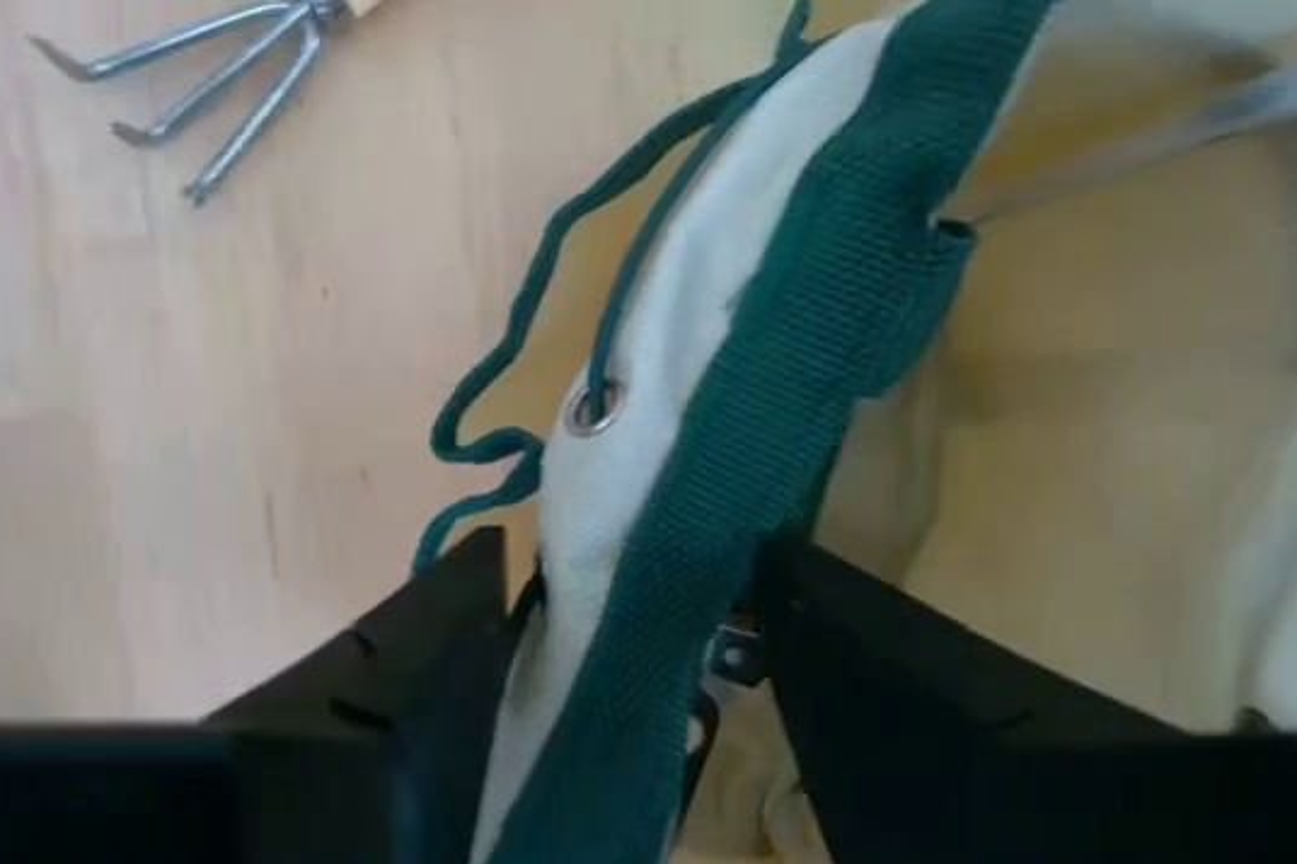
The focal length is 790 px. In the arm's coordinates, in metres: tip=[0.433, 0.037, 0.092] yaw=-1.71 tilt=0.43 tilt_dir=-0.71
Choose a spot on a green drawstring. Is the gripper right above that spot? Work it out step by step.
Green drawstring: at (492, 444)
Going straight down, the gripper lands at: (642, 563)
Error right in the image ≈ -0.006 m
Error up in the image ≈ 0.014 m
Image right, in the arm's axes = (cos(yaw), sin(yaw)) = (cos(-1.71), sin(-1.71)) = (-0.139, -0.990)
Image up, in the arm's axes = (-sin(yaw), cos(yaw)) = (0.990, -0.139)
Move = error right × image right + error up × image up = -0.006 × (-0.139, -0.990) + 0.014 × (0.990, -0.139) = (0.015, 0.004) m
New position = tip + move = (0.433, 0.037) + (0.015, 0.004) = (0.448, 0.041) m
Length of the move = √(0.015² + 0.004²) = 0.016 m
Lined up (within 0.02 m)? 0.016 < 0.02, so yes
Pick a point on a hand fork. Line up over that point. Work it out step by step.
Hand fork: at (233, 71)
Going straight down, the gripper lands at: (642, 563)
Error right in the image ≈ -0.070 m
Error up in the image ≈ 0.103 m
Image right, in the arm's axes = (cos(yaw), sin(yaw)) = (cos(-1.71), sin(-1.71)) = (-0.139, -0.990)
Image up, in the arm's axes = (-sin(yaw), cos(yaw)) = (0.990, -0.139)
Move = error right × image right + error up × image up = -0.070 × (-0.139, -0.990) + 0.103 × (0.990, -0.139) = (0.112, 0.055) m
New position = tip + move = (0.433, 0.037) + (0.112, 0.055) = (0.545, 0.092) m
Length of the move = √(0.112² + 0.055²) = 0.125 m
Lined up to begin with (within 0.02 m)? 0.125 ≥ 0.02, so no
